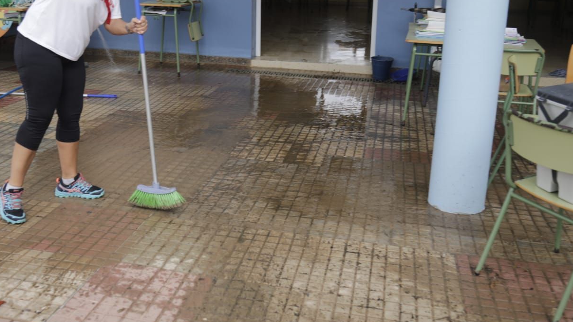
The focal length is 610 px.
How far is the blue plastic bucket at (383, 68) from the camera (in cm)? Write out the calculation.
Edge pixels: (381, 55), (381, 81)
Physical size ≈ 27.6 cm
Size in pixels = 81 - 55 = 26 px
Depth = focal length * physical size / size in pixels = 610 * 27.6 / 26 = 647.5 cm
